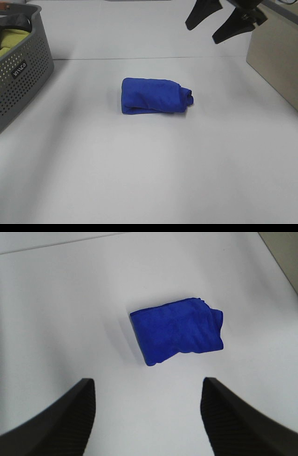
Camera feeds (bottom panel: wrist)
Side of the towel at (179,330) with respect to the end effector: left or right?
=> Right for the towel at (179,330).
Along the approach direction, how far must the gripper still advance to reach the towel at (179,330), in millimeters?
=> Roughly 297 mm.
